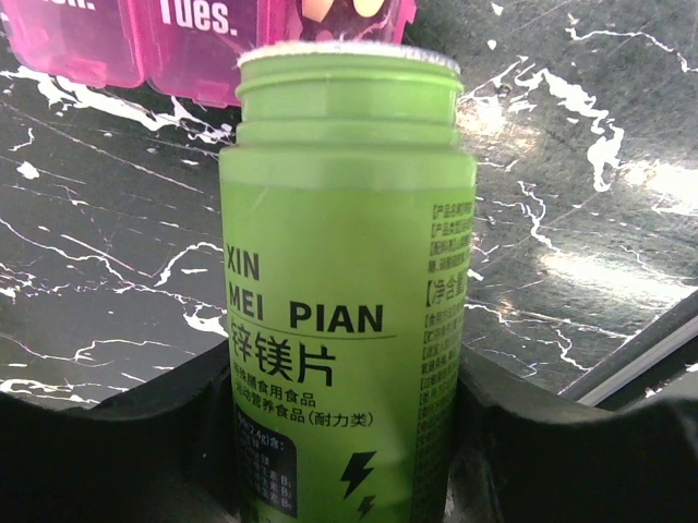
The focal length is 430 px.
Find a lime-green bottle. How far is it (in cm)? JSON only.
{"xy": [347, 274], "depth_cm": 6.6}
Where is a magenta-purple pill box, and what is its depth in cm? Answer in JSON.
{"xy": [164, 44], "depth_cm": 9.2}
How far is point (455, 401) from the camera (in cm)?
7.3
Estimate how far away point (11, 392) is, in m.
0.251
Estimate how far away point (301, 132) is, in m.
0.064
